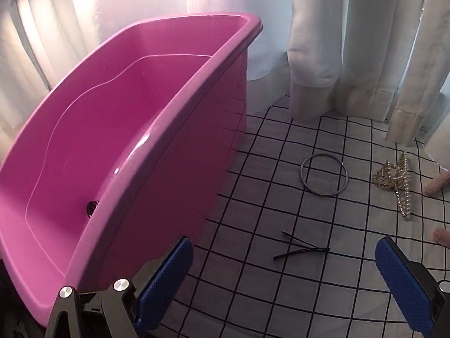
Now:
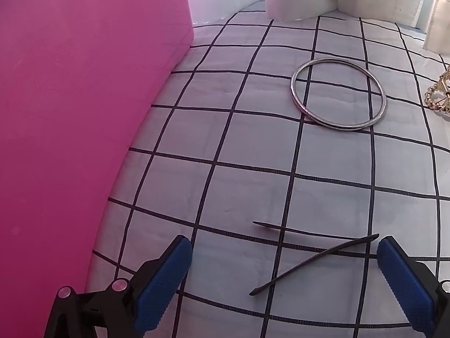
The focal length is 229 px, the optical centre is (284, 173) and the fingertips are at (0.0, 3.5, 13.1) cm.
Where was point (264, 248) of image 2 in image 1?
[282, 244]
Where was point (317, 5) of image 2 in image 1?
[321, 109]
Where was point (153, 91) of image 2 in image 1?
[226, 162]
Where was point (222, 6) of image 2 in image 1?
[262, 103]
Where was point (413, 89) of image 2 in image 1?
[367, 171]
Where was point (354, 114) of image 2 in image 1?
[329, 187]
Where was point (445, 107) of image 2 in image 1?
[381, 183]
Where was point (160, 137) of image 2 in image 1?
[233, 190]
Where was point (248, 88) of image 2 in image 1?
[278, 169]
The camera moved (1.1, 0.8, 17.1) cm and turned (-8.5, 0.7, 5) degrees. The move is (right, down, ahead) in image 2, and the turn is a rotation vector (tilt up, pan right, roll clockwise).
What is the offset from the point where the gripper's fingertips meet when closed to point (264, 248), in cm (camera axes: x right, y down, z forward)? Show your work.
Same point in image 1: (282, 244)
Lens distortion: small
Without the rotation = (282, 244) rotated by (8.5, -0.7, -5) degrees = (284, 208)
Parallax in y = 208 - 248 = -40 px
Pixels from centre = 208 - 173 = 35 px
Depth = (focal length × move down - pixels from centre × move ahead) / parallax = (229 × 0.8 - 35 × 17.1) / (-40) = (183.2 - 598.5) / (-40) = -415.3 / (-40) = 10.4 cm
Right of the camera ≈ -1.0 cm
Down from the camera ≈ 3.6 cm
Offset = (right, down, depth) - fingertips = (-1.0, 3.6, 10.4) - (0.0, 3.5, 13.1) = (-1.0, 0.1, -2.7) cm
Between the fingers? maybe
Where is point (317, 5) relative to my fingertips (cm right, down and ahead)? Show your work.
Same point in image 1: (321, 109)
Lens distortion: too large to triangulate
Depth by eye ≈ 19.4 cm
Right of the camera ≈ 3.5 cm
Down from the camera ≈ -17.9 cm
Offset = (right, down, depth) - fingertips = (3.5, -17.9, 19.4) - (0.0, 3.5, 13.1) = (3.5, -21.4, 6.3) cm
Between the fingers? no
